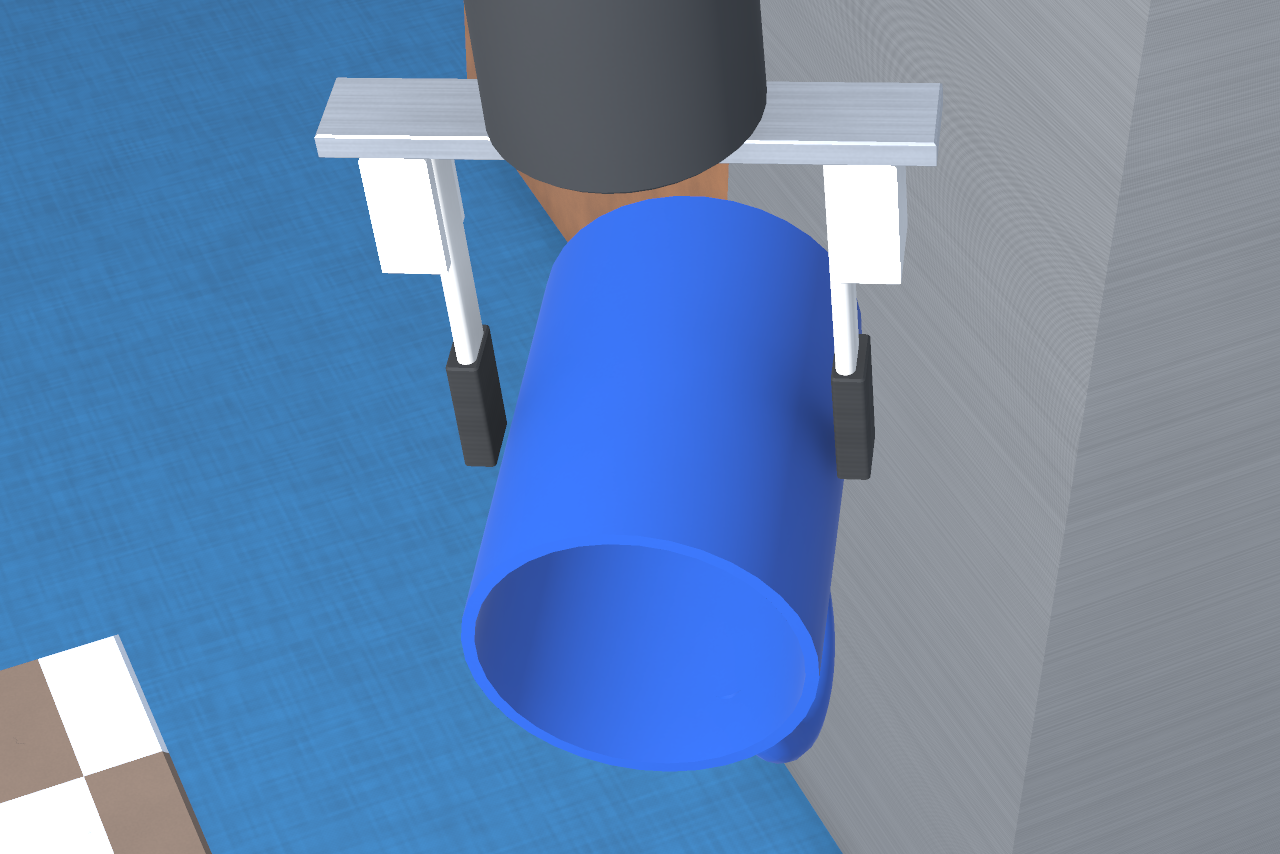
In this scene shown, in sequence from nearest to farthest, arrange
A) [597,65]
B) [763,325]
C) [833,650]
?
[597,65], [763,325], [833,650]

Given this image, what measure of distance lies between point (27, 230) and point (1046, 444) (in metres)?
1.191

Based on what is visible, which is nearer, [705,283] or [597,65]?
[597,65]

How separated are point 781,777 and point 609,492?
4.162 feet

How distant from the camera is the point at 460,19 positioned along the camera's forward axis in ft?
8.148

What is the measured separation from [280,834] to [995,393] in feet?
2.152

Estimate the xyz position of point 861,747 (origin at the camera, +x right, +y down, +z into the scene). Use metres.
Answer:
(0.139, 0.202, 1.658)

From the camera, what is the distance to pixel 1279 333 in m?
1.291

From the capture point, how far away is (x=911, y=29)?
4.327ft

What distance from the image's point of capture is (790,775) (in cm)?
179.9

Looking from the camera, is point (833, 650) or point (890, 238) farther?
point (833, 650)

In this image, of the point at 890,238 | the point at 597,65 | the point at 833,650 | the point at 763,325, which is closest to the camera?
the point at 597,65

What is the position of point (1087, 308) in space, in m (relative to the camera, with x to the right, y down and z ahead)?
(0.209, -0.055, 1.232)

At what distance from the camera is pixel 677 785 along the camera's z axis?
5.877ft

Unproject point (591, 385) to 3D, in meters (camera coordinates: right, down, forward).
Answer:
(-0.011, -0.009, 0.580)

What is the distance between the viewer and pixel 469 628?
1.876 feet

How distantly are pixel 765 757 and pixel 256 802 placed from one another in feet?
3.976

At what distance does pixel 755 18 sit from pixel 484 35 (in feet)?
0.173

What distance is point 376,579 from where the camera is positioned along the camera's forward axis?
1.934 m

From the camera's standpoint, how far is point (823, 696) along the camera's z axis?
2.089 ft

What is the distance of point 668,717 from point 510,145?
0.153 m

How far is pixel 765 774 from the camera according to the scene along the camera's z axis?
1799 millimetres
